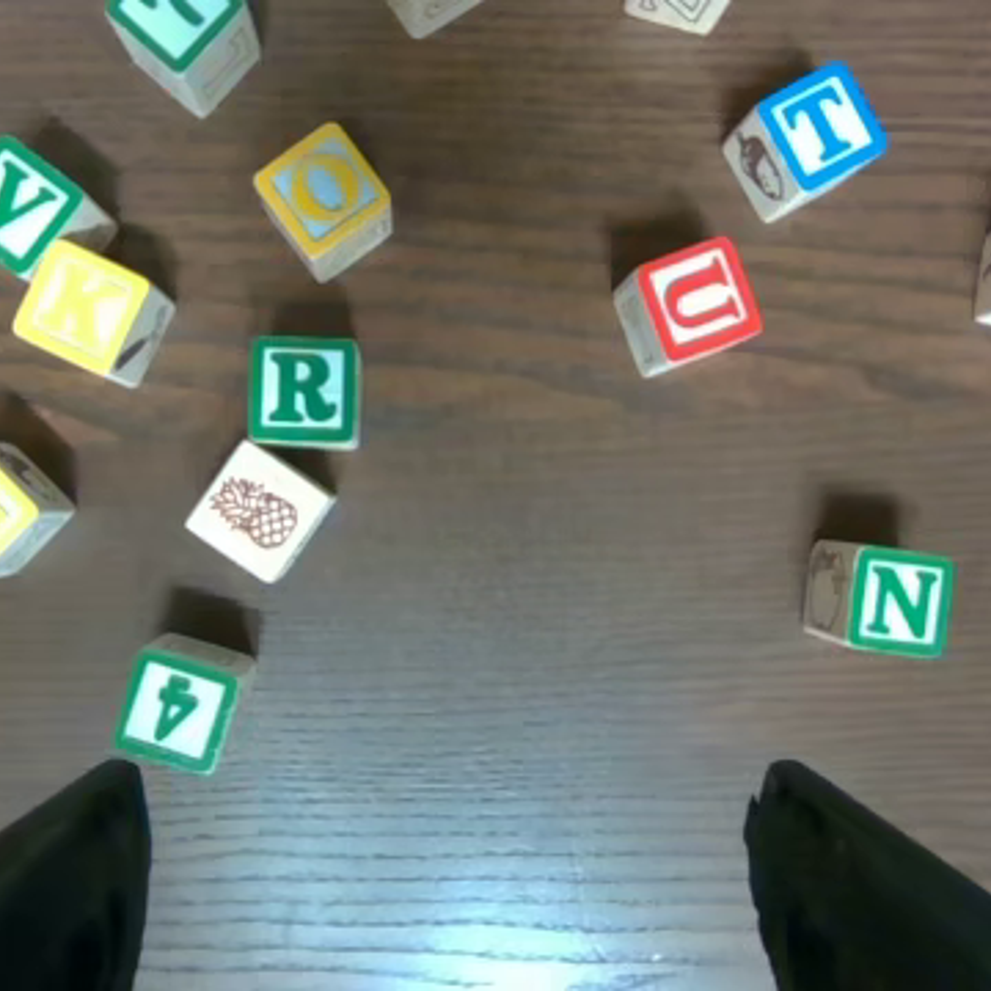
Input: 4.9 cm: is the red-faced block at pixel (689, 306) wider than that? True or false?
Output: False.
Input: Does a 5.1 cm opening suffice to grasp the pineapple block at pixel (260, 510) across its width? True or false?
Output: True.
